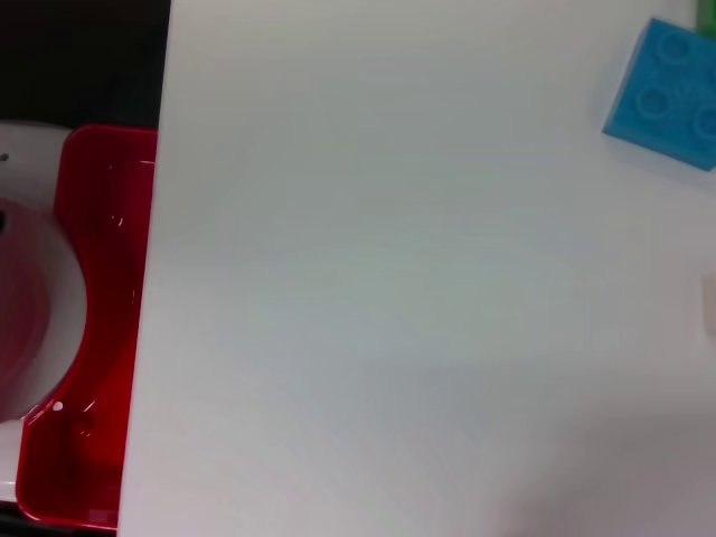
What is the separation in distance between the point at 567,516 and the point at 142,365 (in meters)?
0.123

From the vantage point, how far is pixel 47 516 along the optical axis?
0.615 metres

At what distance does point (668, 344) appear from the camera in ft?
0.604

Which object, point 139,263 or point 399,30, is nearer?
point 399,30

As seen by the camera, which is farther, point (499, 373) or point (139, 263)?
point (139, 263)

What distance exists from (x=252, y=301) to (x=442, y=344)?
0.054 meters

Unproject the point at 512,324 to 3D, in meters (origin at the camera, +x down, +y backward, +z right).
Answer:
(0.015, -0.187, 0.040)

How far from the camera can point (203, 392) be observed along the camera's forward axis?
189mm

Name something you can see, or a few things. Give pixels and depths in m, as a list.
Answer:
- red container [96, 336]: 0.632 m
- blue block [667, 96]: 0.180 m

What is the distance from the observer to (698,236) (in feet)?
0.610

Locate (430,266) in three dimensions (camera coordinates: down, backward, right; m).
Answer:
(-0.001, -0.189, 0.018)

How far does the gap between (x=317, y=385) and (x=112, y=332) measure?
52.9cm

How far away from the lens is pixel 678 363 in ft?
0.602

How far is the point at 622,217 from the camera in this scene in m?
0.187

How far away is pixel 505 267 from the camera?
0.617 feet

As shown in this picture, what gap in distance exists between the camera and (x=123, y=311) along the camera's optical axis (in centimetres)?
67.9

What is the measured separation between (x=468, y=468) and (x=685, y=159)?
0.102 m
